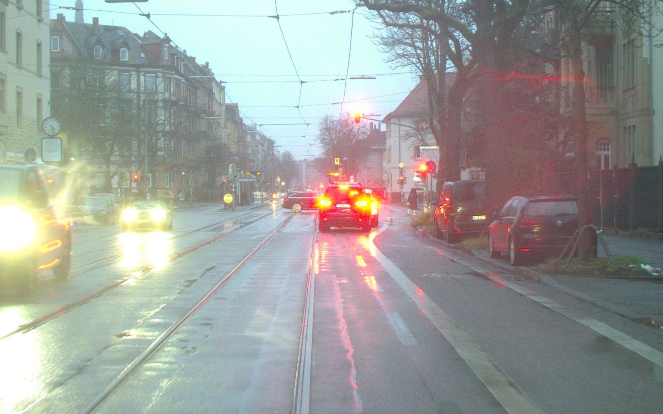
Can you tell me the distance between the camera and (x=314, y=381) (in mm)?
9273

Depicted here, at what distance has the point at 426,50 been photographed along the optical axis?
170ft

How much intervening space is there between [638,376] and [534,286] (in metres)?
9.52

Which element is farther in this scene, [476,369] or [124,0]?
[124,0]

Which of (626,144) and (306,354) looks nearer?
(306,354)

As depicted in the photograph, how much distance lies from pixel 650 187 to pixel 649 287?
14824 mm

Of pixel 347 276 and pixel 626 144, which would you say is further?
pixel 626 144

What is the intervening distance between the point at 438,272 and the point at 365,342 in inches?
398

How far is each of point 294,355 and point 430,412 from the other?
2847 millimetres

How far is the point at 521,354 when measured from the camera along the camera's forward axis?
11.1 m

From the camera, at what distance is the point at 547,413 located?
27.1ft

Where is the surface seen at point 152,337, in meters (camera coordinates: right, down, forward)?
(-1.81, 1.37, 12.11)

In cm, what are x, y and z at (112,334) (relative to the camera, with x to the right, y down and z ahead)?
(-227, 137, 1235)

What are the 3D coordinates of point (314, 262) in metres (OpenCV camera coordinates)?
(-0.31, 1.21, 24.09)

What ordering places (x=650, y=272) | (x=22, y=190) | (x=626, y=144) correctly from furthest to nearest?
(x=626, y=144) > (x=650, y=272) > (x=22, y=190)

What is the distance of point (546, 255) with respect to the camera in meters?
23.9

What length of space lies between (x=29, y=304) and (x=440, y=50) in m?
36.3

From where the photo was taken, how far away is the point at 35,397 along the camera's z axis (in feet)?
28.4

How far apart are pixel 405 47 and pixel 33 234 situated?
34528 mm

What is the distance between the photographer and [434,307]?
15.3 meters

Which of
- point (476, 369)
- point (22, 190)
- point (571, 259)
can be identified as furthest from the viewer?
point (571, 259)

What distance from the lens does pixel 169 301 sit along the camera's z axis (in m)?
15.9

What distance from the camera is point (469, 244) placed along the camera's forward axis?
34.8m
